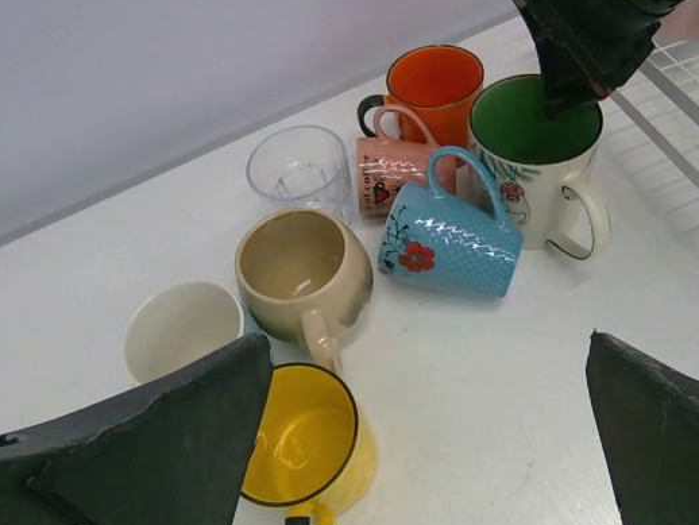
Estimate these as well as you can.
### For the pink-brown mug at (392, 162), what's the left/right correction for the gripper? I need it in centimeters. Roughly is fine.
4 centimeters left

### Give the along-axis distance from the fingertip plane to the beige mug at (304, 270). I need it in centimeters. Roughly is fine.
roughly 20 centimeters

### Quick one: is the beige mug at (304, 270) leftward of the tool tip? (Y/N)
Y

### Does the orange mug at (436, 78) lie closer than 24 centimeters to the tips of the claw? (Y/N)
N

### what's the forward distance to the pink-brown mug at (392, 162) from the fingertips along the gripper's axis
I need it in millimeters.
roughly 288 millimeters

